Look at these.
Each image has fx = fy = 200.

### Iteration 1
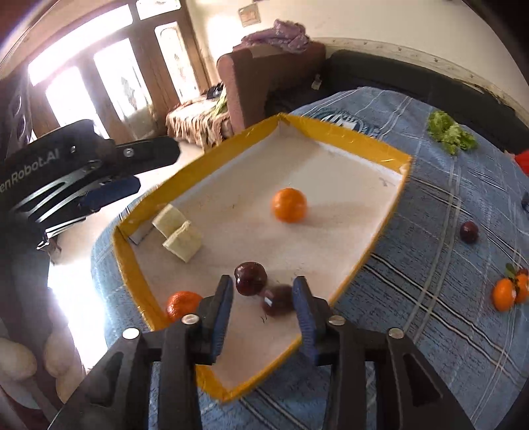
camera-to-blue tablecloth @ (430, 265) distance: 147 mm
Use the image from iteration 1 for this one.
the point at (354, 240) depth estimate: 181 mm

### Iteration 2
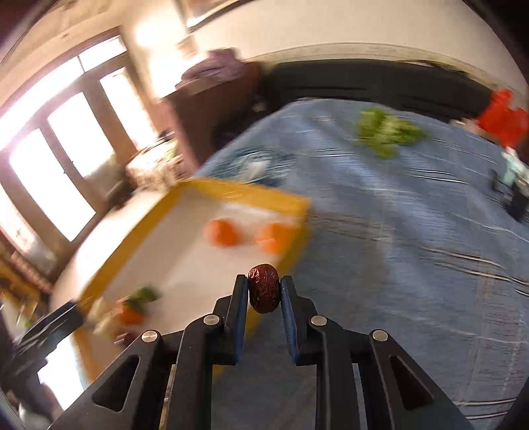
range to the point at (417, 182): 220 mm
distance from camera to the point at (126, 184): 2454 mm
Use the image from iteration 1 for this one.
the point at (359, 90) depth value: 447 mm
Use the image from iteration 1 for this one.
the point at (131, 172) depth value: 87 mm
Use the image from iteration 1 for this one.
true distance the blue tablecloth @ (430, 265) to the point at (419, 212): 69 mm
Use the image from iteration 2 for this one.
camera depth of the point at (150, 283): 231 mm
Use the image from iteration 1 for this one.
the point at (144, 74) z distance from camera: 1783 mm
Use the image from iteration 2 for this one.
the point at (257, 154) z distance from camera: 365 mm
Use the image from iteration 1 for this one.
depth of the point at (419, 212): 185 mm
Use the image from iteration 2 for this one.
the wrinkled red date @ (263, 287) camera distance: 110 mm
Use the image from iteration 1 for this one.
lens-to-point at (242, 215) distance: 224 mm
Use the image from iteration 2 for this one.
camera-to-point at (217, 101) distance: 1138 mm
